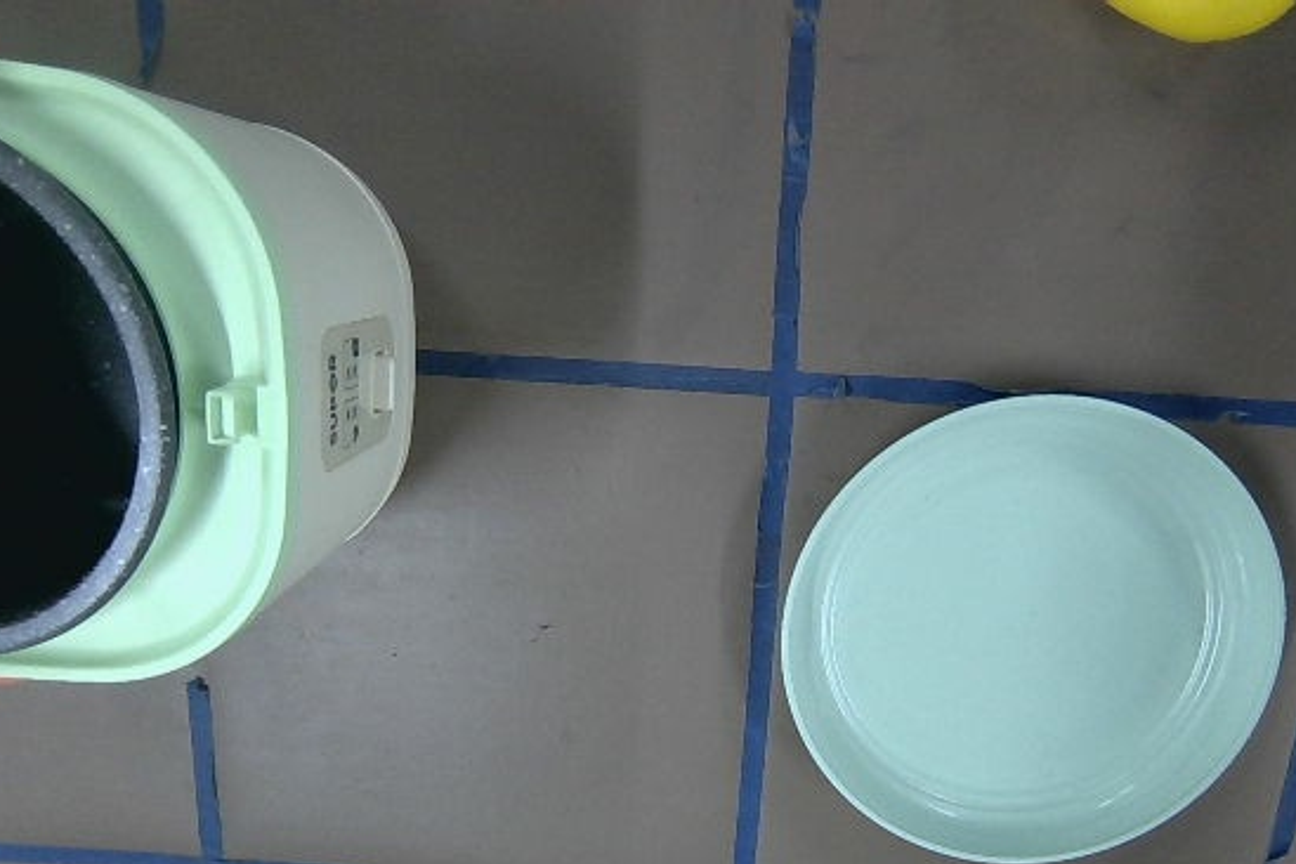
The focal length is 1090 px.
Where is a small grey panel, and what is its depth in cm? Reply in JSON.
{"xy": [352, 393], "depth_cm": 33.7}
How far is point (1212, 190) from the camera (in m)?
0.410
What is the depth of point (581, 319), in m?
0.431
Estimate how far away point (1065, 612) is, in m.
0.453
